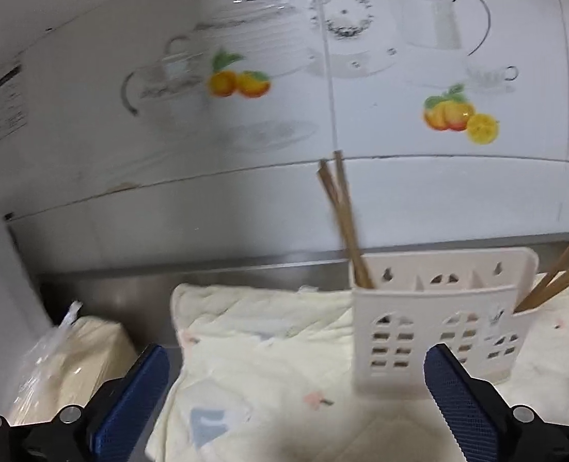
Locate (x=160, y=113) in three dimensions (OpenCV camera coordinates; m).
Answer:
(-0.139, -0.133, 0.322)

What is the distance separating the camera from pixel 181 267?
38.1 cm

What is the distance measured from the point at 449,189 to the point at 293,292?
0.220 meters

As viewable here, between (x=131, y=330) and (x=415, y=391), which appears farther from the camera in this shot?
(x=131, y=330)

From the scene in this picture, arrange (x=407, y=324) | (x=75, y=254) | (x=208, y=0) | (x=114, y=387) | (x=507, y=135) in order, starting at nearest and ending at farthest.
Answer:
(x=114, y=387), (x=407, y=324), (x=208, y=0), (x=507, y=135), (x=75, y=254)

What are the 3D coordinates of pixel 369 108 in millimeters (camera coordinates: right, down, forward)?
(87, -130, 308)

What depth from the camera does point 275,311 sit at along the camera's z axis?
1.149 feet

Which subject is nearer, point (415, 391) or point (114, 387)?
point (114, 387)

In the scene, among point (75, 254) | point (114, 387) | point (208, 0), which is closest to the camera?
point (114, 387)

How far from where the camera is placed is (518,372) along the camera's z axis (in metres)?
0.271

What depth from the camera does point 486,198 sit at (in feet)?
1.098

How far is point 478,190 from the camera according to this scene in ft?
1.088

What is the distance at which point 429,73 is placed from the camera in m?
0.285

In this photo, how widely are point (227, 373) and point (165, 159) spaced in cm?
25.8

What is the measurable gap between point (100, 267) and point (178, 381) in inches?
8.26

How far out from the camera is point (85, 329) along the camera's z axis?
1.159 feet

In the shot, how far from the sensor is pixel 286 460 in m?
0.237

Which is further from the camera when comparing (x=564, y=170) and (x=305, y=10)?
(x=564, y=170)

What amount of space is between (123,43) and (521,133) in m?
0.483

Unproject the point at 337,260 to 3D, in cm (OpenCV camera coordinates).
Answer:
(5.9, 3.3, 35.3)

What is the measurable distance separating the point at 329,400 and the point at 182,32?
42.4 cm

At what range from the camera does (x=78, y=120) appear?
32.4 centimetres

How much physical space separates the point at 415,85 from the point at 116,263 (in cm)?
44.0
